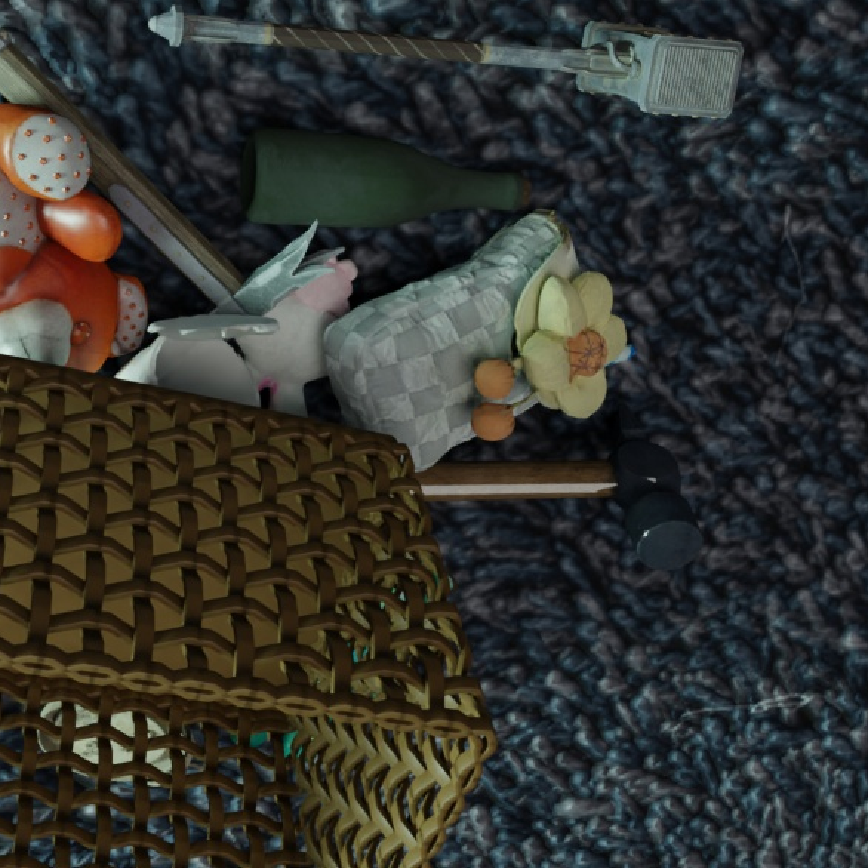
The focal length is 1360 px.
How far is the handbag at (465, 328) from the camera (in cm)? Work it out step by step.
Endpoints: (343, 419), (605, 276)
Physical size ≈ 17.7 cm
Size in the image = √((605 - 343)² + (419 - 276)²) = 298 px
Depth = focal length × physical size / size in the image = 1360 × 17.7 / 298 = 80.8 cm
